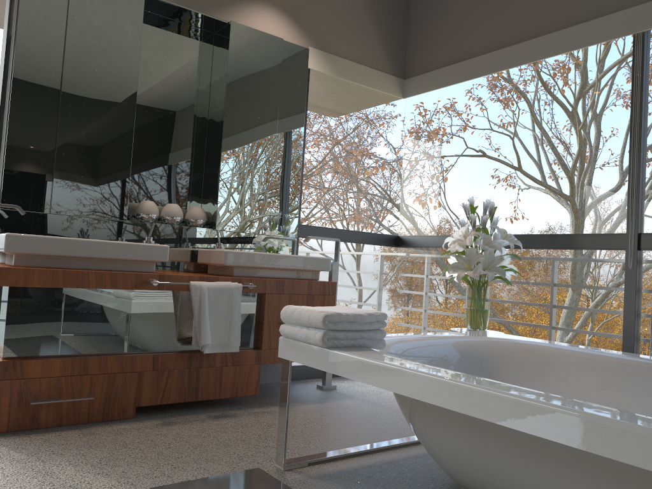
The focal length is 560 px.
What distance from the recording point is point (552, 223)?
5268mm

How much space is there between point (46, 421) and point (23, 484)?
2.14ft

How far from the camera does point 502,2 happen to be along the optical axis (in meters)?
3.84

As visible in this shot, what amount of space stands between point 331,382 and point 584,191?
14.1 metres

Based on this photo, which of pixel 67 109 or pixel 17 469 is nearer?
pixel 17 469

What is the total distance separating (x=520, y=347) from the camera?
8.66 feet

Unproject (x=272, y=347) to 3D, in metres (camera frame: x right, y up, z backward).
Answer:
(-0.31, -0.62, -3.22)

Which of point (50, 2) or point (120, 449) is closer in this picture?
point (120, 449)

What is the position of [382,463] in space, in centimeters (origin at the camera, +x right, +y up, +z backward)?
(23, -93, -233)

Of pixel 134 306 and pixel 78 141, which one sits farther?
pixel 78 141

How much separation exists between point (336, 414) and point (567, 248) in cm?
167

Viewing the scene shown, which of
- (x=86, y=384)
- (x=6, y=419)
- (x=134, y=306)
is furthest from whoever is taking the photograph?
(x=134, y=306)

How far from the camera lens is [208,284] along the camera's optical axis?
2896 millimetres

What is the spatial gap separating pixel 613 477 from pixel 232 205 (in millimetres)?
2643

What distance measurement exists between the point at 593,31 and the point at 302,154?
1942 mm

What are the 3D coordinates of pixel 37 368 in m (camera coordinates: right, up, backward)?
(-1.27, -0.57, -2.49)

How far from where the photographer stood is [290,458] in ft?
7.42

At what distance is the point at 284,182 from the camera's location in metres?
3.83

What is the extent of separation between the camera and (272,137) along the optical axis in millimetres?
3748

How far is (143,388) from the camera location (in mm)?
2774

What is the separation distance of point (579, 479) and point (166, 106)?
9.95 ft

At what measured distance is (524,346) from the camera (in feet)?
8.65

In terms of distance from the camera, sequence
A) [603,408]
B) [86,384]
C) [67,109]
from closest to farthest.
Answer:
[603,408]
[86,384]
[67,109]
